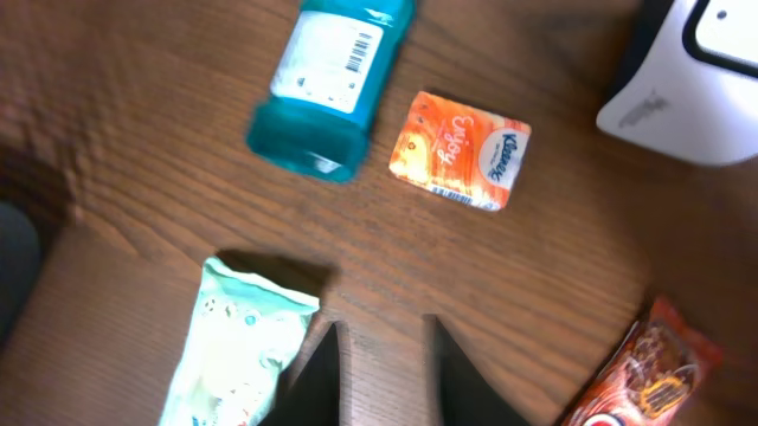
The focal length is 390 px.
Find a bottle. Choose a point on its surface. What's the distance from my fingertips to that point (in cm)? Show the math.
Where the fingertips would meet: pixel (374, 352), depth ~ 9.5 cm
Bottle: pixel (312, 123), depth ~ 23.3 cm
Forward = object depth - fingertip depth = 23.3 - 9.5 = 13.8 cm
Right of the fingertips ~ -3.8 cm
Down from the fingertips ~ -8.8 cm
Straight-line distance = sqrt(forward**2 + right**2 + down**2) = sqrt(13.8**2 + (-3.8)**2 + (-8.8)**2) = 16.8 cm
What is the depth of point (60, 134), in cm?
28.0
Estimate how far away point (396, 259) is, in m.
0.256
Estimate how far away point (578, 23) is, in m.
0.268
